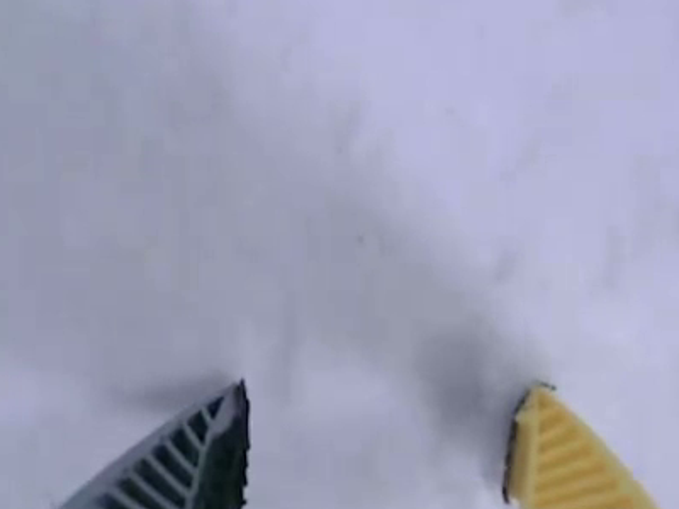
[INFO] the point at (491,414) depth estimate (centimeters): 12.7
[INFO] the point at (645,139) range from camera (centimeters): 11.7
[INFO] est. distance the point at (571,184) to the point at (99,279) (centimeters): 7.4
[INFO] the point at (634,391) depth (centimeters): 12.7
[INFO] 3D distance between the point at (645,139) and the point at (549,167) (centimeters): 1.5
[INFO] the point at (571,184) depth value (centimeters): 11.8
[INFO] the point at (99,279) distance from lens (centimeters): 11.8
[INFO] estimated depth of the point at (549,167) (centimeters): 11.7
